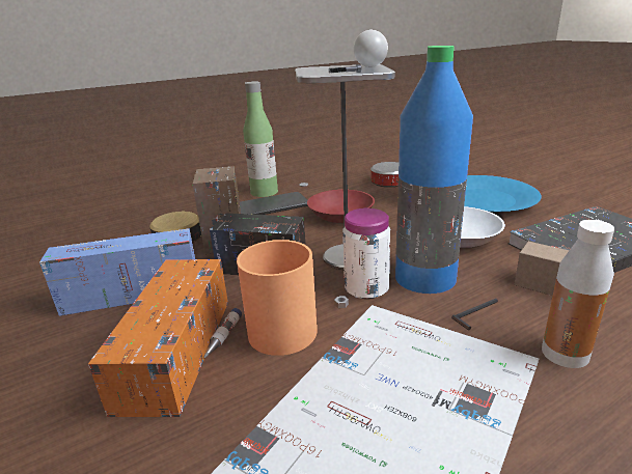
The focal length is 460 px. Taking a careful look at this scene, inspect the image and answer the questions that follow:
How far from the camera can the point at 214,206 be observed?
0.733 metres

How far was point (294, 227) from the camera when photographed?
2.175 ft

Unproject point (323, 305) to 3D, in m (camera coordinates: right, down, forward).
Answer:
(0.010, 0.092, 0.614)

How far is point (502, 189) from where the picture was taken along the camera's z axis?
948mm

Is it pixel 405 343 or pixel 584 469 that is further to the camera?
pixel 405 343

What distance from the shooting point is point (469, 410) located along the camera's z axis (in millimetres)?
438

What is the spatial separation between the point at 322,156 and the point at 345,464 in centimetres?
96.1

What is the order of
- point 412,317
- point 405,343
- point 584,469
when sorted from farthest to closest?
point 412,317, point 405,343, point 584,469

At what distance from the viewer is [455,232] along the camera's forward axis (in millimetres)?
593

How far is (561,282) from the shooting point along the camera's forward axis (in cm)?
45.7

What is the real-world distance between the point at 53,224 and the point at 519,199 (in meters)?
0.916

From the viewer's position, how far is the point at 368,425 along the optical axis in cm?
42.9

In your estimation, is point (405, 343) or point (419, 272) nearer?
point (405, 343)

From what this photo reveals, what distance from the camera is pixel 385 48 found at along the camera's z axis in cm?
59.5

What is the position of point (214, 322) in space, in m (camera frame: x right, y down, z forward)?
(-0.125, 0.105, 0.568)

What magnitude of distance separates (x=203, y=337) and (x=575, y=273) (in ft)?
1.318

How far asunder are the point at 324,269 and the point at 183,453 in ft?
1.140

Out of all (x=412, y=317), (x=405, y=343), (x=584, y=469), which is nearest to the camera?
(x=584, y=469)

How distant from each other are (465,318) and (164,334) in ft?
1.168

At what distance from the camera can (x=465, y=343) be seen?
1.727 ft

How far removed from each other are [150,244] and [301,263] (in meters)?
0.213

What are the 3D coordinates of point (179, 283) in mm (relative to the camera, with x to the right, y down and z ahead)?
(-162, 56, 550)
